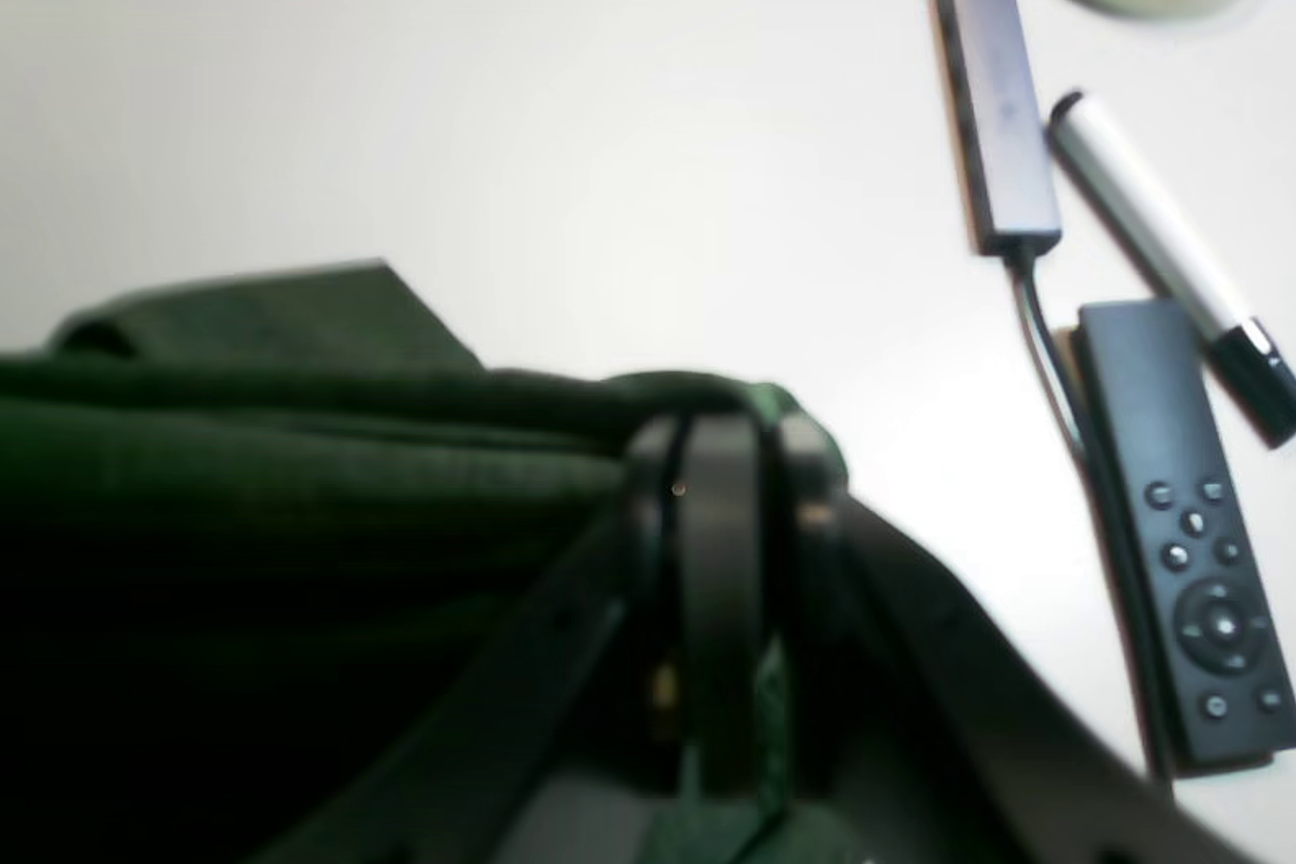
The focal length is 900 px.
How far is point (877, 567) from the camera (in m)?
0.090
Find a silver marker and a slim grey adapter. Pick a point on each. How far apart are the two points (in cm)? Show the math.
Silver marker: pixel (1174, 264), depth ~ 31.2 cm
Slim grey adapter: pixel (997, 107), depth ~ 32.2 cm
Offset across the image ~ 8.4 cm
Depth offset = 32.2 - 31.2 = 1.0 cm
Total distance = sqrt(offset across the image**2 + depth offset**2) = sqrt(8.4**2 + 1.0**2) = 8.5 cm
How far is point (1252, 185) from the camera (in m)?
0.340
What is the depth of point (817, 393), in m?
0.292
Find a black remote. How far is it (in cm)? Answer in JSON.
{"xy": [1188, 532], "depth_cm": 28.4}
